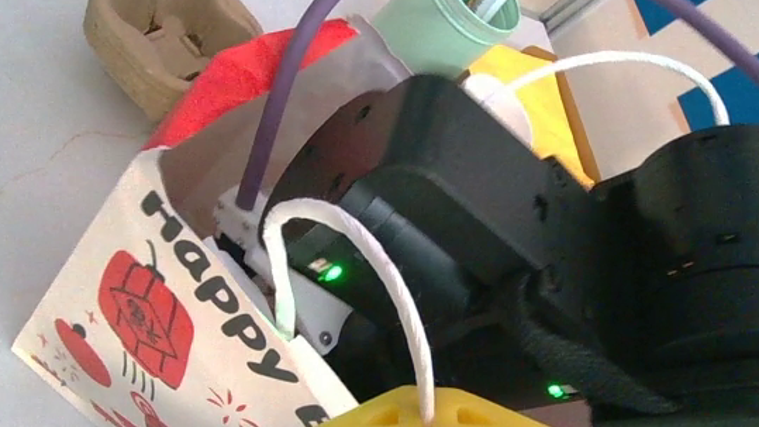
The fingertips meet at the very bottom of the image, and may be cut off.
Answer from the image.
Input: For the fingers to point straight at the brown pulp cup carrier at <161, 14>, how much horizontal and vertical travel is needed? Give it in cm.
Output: Left: 19.9 cm; up: 2.7 cm.
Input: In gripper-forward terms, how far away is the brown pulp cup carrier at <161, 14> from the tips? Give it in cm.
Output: About 36.5 cm.
